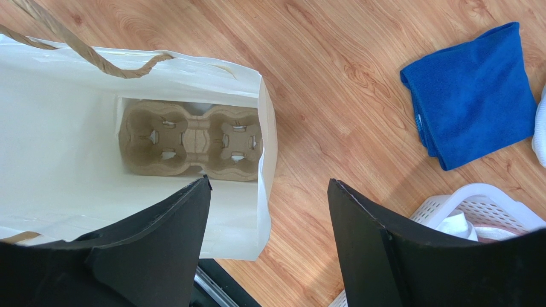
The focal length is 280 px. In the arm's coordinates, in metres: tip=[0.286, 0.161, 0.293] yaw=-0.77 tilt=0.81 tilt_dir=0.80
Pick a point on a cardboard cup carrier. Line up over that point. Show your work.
Cardboard cup carrier: pixel (192, 137)
Going straight down, the gripper lands at: (269, 150)
Offset right in the image ≈ -0.117 m
Offset up in the image ≈ 0.020 m
Image right, in the arm's axes = (cos(yaw), sin(yaw)) = (cos(-0.77), sin(-0.77)) = (0.718, -0.696)
Image up, in the arm's axes = (-sin(yaw), cos(yaw)) = (0.696, 0.718)
Move = offset right · image right + offset up · image up = -0.117 · (0.718, -0.696) + 0.020 · (0.696, 0.718) = (-0.070, 0.096) m
Target = tip + move = (0.286, 0.161) + (-0.070, 0.096) = (0.216, 0.257) m
Length of the move = √((-0.070)² + 0.096²) = 0.119 m
Lined up before moving (within 0.02 m)? 0.119 ≥ 0.02, so no
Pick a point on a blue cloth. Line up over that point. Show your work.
Blue cloth: pixel (474, 89)
Going straight down, the gripper lands at: (269, 150)
Offset right in the image ≈ 0.284 m
Offset up in the image ≈ 0.086 m
Image right, in the arm's axes = (cos(yaw), sin(yaw)) = (cos(-0.77), sin(-0.77)) = (0.718, -0.696)
Image up, in the arm's axes = (-sin(yaw), cos(yaw)) = (0.696, 0.718)
Move = offset right · image right + offset up · image up = 0.284 · (0.718, -0.696) + 0.086 · (0.696, 0.718) = (0.264, -0.136) m
Target = tip + move = (0.286, 0.161) + (0.264, -0.136) = (0.550, 0.025) m
Length of the move = √(0.264² + (-0.136)²) = 0.297 m
Lined up before moving (within 0.02 m)? 0.297 ≥ 0.02, so no
